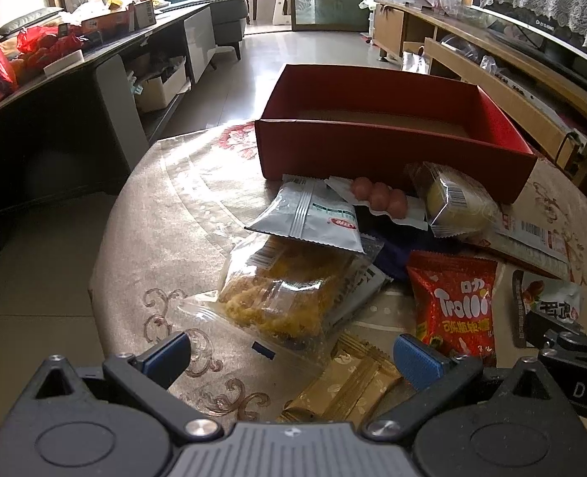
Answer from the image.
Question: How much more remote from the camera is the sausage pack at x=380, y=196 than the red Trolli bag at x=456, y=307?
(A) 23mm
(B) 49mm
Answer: (B)

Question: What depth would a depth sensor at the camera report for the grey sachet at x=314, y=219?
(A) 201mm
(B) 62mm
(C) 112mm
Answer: (A)

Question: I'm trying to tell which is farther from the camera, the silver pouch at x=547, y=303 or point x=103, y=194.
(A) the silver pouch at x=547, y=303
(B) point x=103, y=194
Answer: (B)

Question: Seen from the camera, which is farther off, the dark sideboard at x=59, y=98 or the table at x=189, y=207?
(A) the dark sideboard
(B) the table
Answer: (A)

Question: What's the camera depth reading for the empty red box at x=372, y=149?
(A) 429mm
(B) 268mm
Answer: (B)

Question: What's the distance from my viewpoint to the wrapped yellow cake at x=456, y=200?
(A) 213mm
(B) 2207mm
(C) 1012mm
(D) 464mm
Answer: (A)

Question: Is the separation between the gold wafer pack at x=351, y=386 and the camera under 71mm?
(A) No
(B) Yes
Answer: (A)

